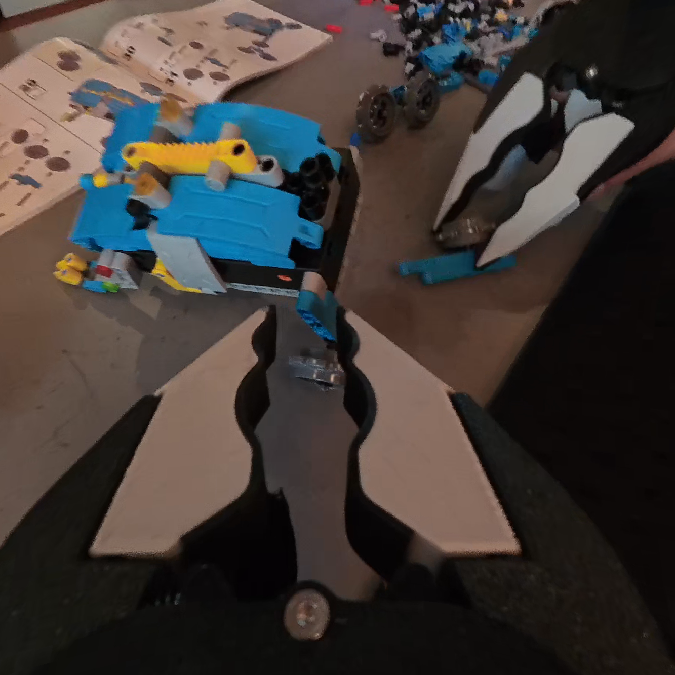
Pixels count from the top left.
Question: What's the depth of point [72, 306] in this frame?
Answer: About 22.2 cm

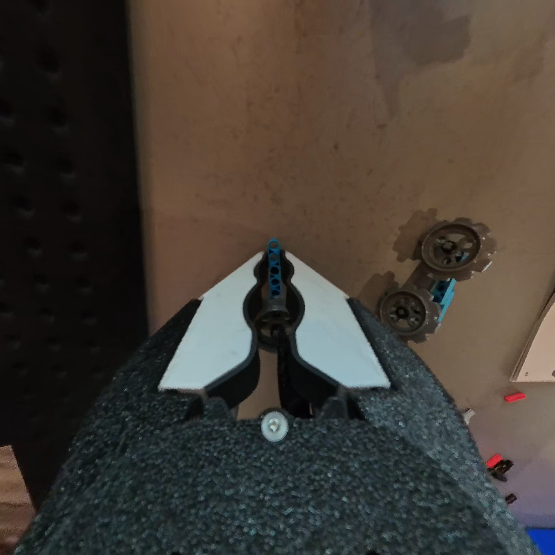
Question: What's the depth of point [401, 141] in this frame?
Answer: About 14.1 cm

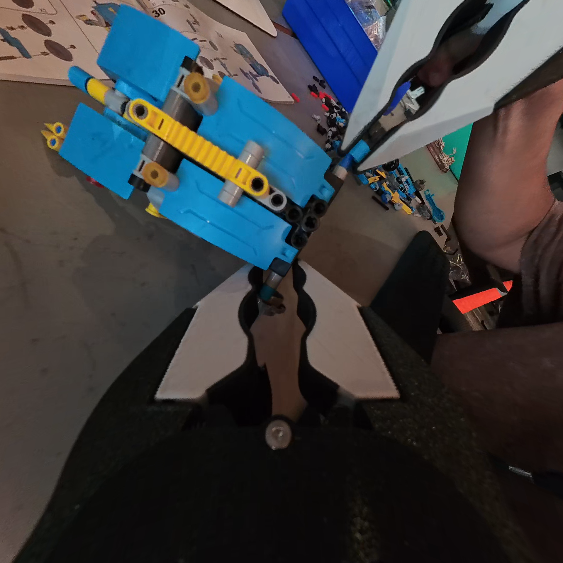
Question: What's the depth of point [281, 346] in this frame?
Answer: About 19.2 cm

